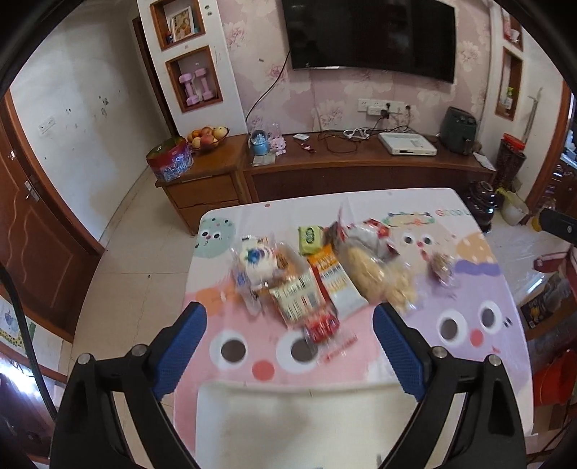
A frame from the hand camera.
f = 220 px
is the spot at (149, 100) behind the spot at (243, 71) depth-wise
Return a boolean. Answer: True
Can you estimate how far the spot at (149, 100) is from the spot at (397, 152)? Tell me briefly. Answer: roughly 284 centimetres
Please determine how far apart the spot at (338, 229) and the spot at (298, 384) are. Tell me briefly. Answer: Straight line: 26 centimetres.
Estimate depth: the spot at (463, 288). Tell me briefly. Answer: About 32 centimetres.
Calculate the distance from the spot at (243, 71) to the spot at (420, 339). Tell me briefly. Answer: Roughly 147 centimetres in a straight line.
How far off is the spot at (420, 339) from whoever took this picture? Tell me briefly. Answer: I'd say 7 centimetres.
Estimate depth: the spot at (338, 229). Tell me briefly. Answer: I'd estimate 37 centimetres.
